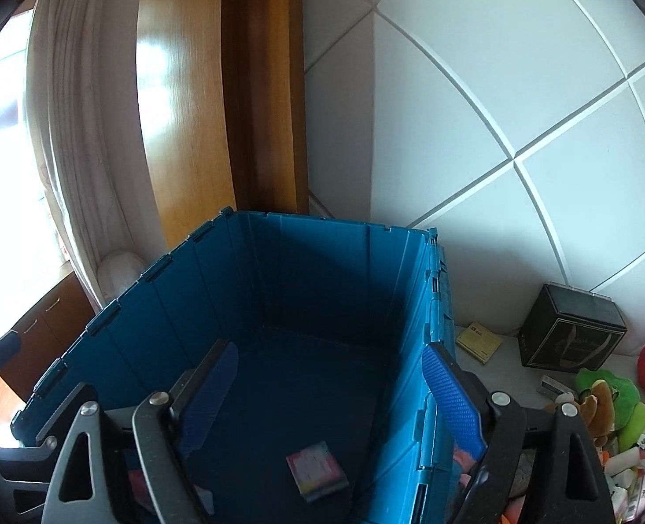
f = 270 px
Determine whether the open blue crate at (319, 236) or the surface at (187, 311) is closer to the camera. the surface at (187, 311)
Determine whether the surface at (436, 290) or the surface at (494, 75) is closer to the camera. the surface at (436, 290)
Determine whether the surface at (172, 287) or the surface at (359, 388) is closer to the camera. the surface at (172, 287)
